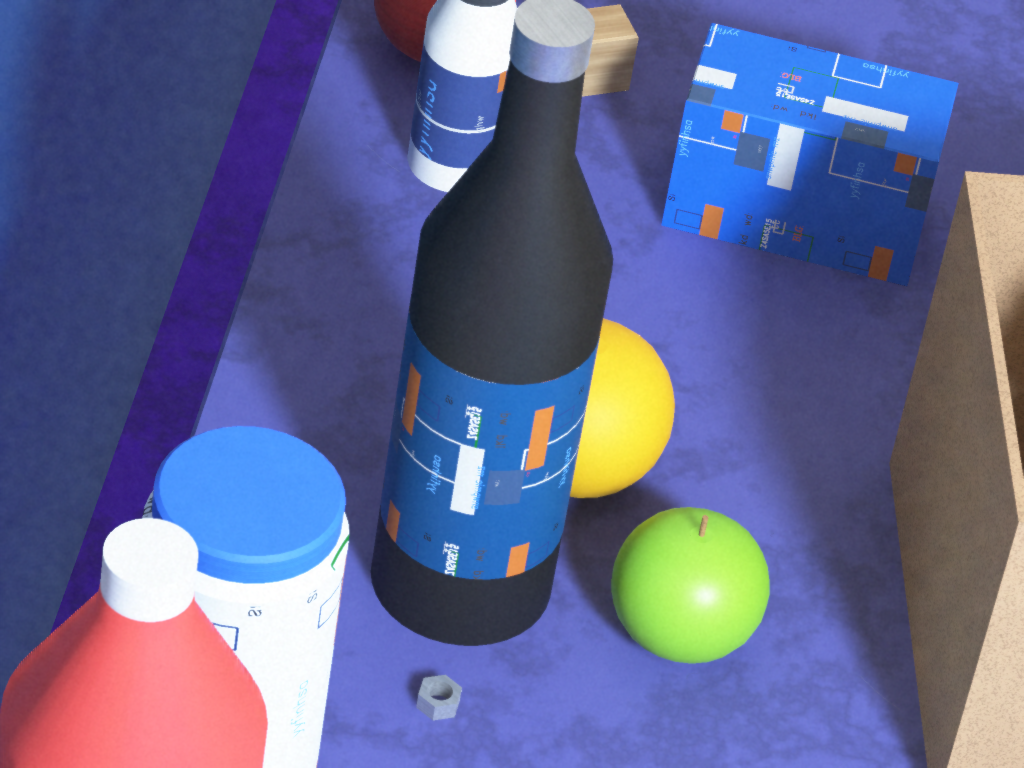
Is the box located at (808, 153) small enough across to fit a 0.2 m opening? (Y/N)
Y.
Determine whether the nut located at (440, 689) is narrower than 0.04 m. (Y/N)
Y.
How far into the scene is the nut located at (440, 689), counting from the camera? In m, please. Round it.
~1.8 m.
